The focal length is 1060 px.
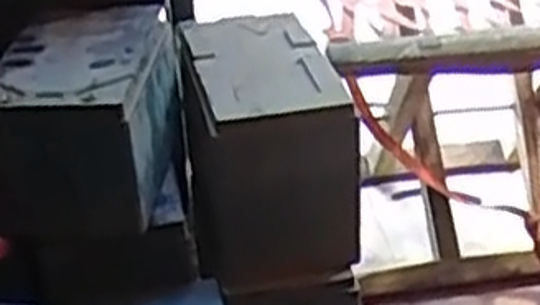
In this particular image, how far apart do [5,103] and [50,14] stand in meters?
0.116

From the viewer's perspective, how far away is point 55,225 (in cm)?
67.2

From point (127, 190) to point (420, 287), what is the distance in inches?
13.46

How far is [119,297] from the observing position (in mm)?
691

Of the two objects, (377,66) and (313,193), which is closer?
(313,193)

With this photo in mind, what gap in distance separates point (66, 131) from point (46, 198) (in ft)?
0.170

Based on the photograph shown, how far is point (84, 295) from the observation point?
68.4 centimetres

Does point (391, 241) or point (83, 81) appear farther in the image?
point (391, 241)

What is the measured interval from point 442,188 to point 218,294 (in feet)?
1.045

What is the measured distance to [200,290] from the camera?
69.3 cm

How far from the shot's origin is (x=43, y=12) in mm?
732

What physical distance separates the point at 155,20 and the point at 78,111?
12.7 cm

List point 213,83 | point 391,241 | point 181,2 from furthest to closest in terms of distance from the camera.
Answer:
point 391,241 > point 181,2 > point 213,83

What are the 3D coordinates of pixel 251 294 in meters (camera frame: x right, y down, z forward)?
(-0.013, 0.097, 0.722)

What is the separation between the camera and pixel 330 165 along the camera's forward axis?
27.74 inches

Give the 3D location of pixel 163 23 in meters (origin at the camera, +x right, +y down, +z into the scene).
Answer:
(-0.075, -0.090, 0.743)

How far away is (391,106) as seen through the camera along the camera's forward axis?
938 millimetres

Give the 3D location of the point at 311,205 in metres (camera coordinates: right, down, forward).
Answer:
(0.029, 0.036, 0.731)

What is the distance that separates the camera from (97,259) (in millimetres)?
681

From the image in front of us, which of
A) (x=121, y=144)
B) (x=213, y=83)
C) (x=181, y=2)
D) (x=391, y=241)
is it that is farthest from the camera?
(x=391, y=241)

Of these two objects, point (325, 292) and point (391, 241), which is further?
point (391, 241)

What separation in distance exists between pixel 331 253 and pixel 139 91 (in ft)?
0.600

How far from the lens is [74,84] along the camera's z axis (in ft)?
2.104
